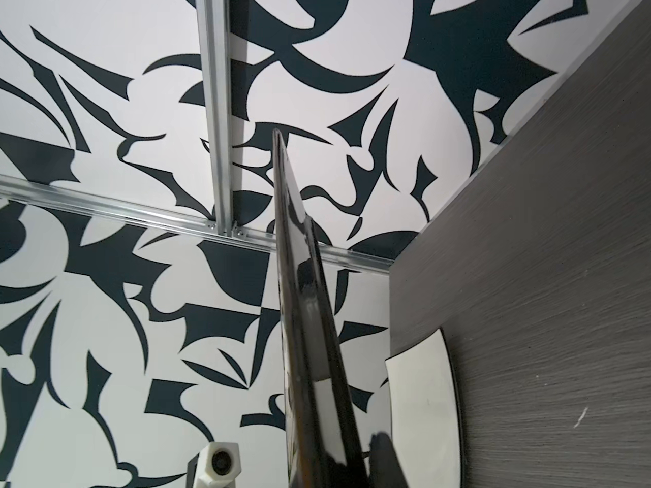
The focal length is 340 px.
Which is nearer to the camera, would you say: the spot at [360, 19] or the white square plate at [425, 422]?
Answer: spot at [360, 19]
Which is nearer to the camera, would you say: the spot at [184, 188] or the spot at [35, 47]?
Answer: spot at [35, 47]
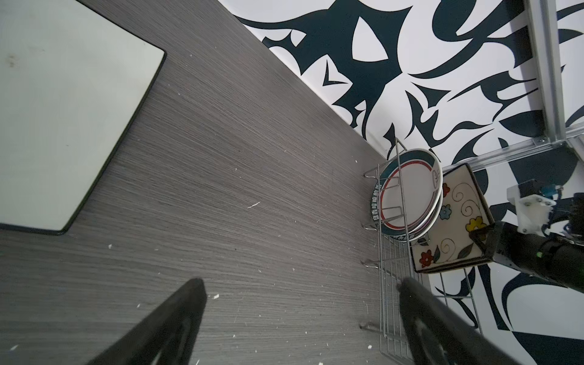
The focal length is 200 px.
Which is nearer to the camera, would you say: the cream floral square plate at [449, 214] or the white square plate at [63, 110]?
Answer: white square plate
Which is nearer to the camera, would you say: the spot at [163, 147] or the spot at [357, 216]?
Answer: spot at [163, 147]
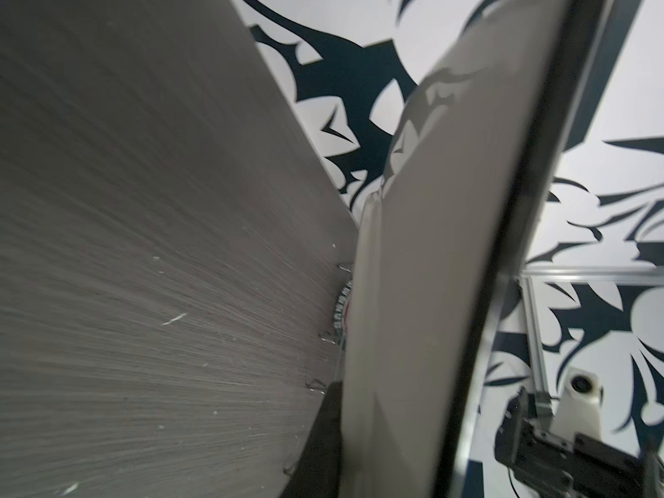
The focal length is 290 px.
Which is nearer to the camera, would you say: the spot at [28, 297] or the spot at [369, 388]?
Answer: spot at [369, 388]
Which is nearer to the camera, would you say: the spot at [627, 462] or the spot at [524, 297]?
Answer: spot at [627, 462]
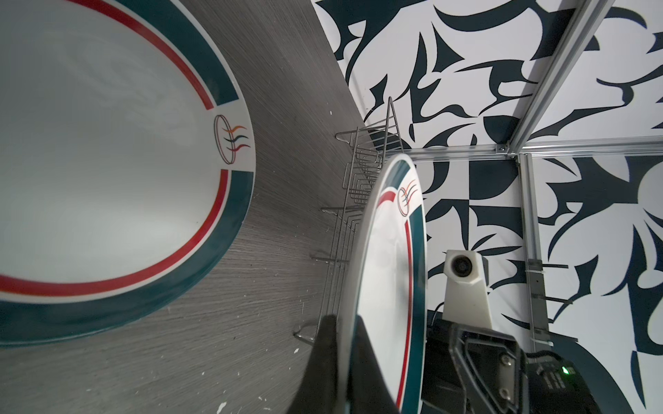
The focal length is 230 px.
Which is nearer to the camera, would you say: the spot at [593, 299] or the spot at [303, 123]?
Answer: spot at [303, 123]
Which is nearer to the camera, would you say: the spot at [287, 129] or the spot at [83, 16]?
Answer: spot at [83, 16]
